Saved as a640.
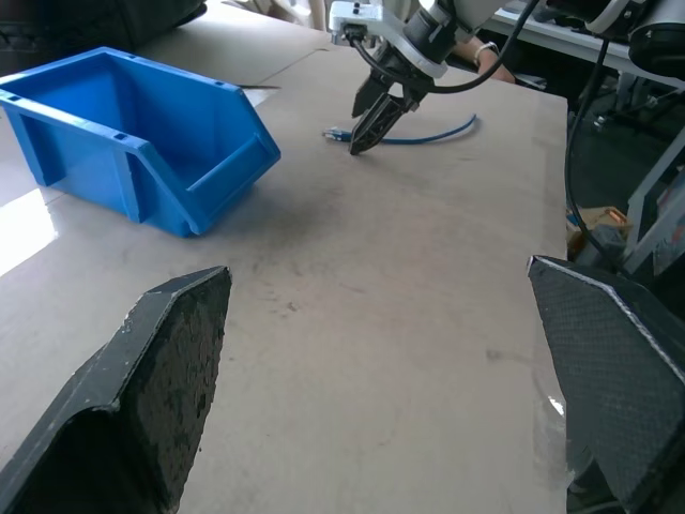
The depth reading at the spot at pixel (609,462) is 7 cm.
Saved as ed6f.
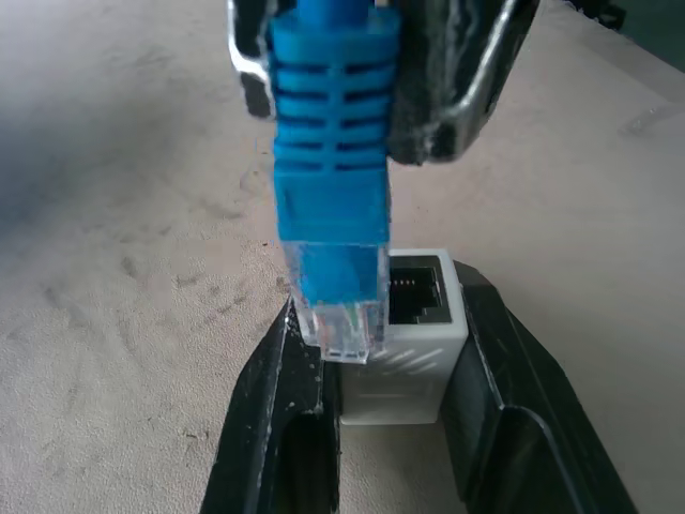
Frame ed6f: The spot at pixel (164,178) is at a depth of 14 cm.
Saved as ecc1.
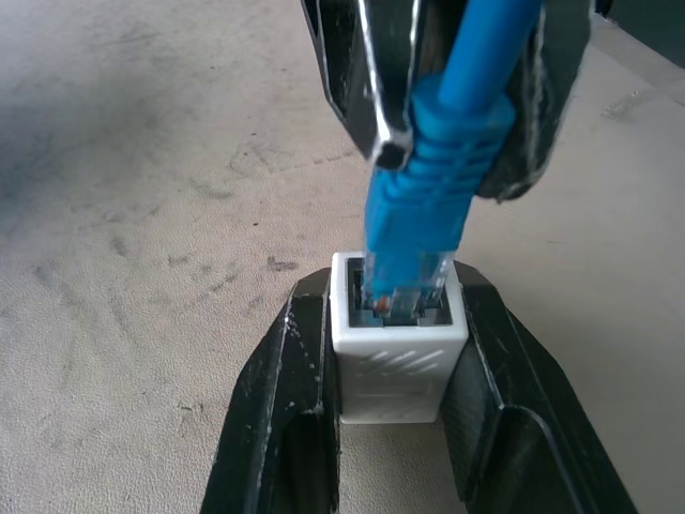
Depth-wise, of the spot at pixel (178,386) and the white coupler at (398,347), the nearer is the white coupler at (398,347).
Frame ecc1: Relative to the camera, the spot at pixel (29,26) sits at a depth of 20 cm.
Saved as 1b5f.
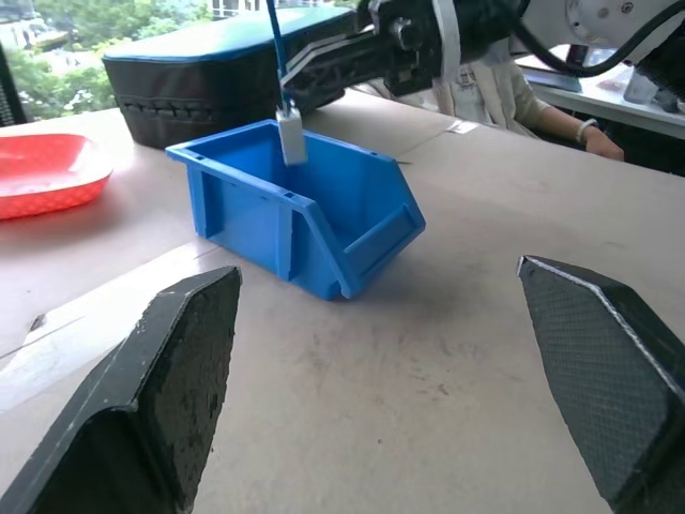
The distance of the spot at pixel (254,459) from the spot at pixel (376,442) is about 6 cm.
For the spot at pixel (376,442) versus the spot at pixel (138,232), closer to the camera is the spot at pixel (376,442).
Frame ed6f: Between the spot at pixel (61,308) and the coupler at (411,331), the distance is 10 cm.
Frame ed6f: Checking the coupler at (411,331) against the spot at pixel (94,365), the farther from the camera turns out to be the spot at pixel (94,365).
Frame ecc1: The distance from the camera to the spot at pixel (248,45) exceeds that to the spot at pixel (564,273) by 7 cm.
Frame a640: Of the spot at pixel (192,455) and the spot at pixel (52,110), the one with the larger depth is the spot at pixel (52,110).
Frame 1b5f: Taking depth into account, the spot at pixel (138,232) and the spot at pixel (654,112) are 117 cm apart.
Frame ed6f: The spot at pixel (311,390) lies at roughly 6 cm from the camera.
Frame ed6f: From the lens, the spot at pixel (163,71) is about 19 cm away.
